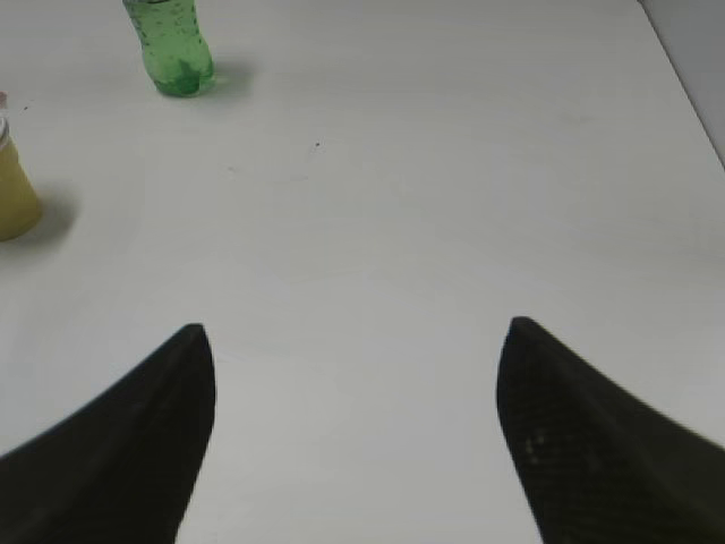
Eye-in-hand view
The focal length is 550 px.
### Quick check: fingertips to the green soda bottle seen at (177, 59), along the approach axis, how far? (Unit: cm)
41.3 centimetres

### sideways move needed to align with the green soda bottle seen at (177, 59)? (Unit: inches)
Left: 5.9 inches

